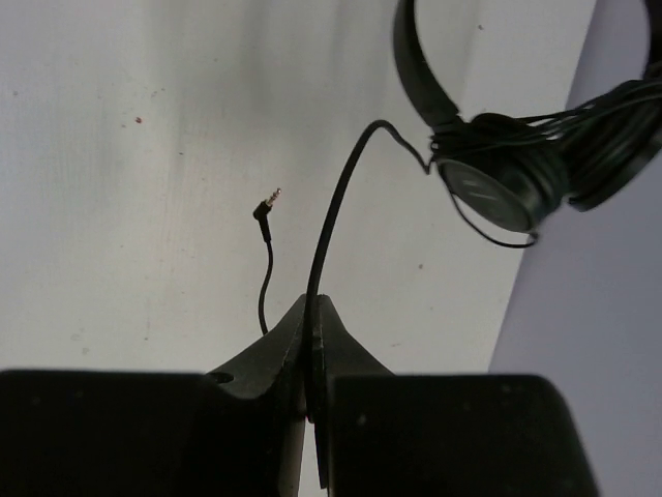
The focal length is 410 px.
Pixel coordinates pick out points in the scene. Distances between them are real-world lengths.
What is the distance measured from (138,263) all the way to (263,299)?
0.418 feet

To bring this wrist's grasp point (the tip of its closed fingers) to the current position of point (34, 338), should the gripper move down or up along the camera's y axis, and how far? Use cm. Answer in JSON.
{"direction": "down", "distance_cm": 5.0}

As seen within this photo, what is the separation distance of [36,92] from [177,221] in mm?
130

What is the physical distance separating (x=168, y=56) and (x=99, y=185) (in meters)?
0.11

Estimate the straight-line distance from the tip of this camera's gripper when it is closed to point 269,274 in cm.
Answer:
26.9

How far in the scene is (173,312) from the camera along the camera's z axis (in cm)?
37.4

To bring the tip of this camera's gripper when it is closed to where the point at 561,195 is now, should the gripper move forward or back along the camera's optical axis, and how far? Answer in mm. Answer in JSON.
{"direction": "forward", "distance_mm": 57}

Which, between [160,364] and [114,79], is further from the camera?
[160,364]

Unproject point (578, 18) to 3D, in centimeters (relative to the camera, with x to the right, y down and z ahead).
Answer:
(32.8, -31.3, 53.0)

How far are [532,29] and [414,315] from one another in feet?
1.27

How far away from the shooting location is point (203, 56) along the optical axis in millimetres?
318

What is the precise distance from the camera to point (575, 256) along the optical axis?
0.57m

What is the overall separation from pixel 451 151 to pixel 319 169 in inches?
8.25

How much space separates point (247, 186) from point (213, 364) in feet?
0.61

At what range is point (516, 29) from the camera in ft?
1.57

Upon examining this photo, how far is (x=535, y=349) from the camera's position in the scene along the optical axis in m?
0.63

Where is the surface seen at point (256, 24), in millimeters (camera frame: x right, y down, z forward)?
(-62, -189, 330)

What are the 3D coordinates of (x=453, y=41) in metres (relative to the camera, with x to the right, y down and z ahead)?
(0.133, -0.232, 0.438)

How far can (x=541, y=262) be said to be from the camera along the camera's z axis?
2.019 ft

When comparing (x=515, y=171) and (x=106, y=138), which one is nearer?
(x=515, y=171)

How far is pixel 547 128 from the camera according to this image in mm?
197

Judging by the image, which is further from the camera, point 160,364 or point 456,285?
point 456,285

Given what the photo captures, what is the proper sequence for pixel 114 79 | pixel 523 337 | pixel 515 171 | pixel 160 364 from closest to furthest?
pixel 515 171 → pixel 114 79 → pixel 160 364 → pixel 523 337

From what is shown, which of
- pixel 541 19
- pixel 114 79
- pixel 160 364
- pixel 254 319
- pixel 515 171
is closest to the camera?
pixel 515 171

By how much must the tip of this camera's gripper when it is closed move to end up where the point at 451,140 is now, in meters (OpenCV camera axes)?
(0.069, -0.076, 0.061)

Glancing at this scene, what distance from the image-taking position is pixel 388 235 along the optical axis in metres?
0.48

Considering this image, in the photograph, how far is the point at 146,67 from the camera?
301 mm
